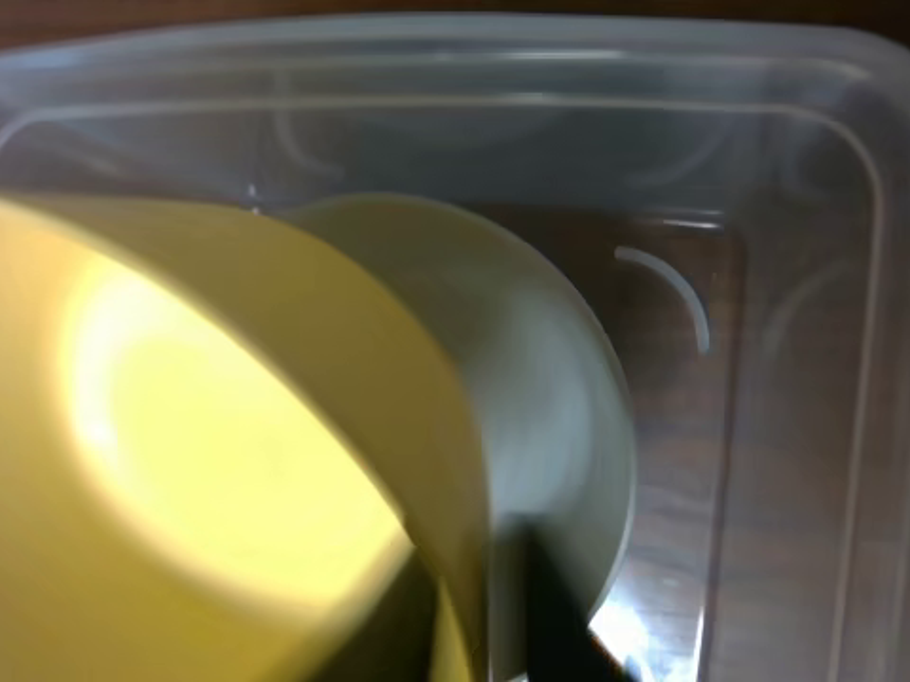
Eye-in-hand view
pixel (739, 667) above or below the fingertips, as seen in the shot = Below
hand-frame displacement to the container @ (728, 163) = Right 2.7in / up 1.8in / forward 4.1in
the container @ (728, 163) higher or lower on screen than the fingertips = Higher
